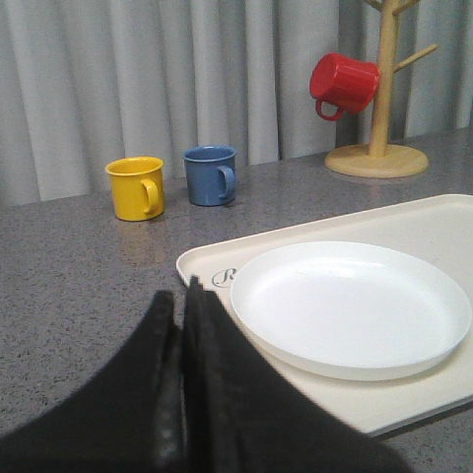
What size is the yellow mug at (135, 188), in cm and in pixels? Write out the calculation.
Real span: about 6.9 cm
Endpoints: (111, 189), (163, 188)
Span in pixels = sqrt((163 - 111)^2 + (189 - 188)^2) = 52 px
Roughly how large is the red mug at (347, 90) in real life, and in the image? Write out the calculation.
Real span: about 9.4 cm
Endpoints: (310, 80), (373, 97)
Span in pixels = sqrt((373 - 310)^2 + (97 - 80)^2) = 65 px
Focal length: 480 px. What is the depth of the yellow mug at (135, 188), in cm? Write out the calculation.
Depth = focal length * real span / span in pixels = 480 * 6.9 / 52 = 63.7 cm
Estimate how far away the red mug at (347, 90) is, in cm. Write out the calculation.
Depth = focal length * real span / span in pixels = 480 * 9.4 / 65 = 69.4 cm
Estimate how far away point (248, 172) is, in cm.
79.0
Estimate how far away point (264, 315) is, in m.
0.407
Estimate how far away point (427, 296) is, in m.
0.405
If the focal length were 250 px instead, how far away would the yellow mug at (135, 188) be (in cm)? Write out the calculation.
Depth = focal length * real span / span in pixels = 250 * 6.9 / 52 = 33.2 cm
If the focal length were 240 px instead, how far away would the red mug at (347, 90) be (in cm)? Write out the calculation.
Depth = focal length * real span / span in pixels = 240 * 9.4 / 65 = 34.7 cm
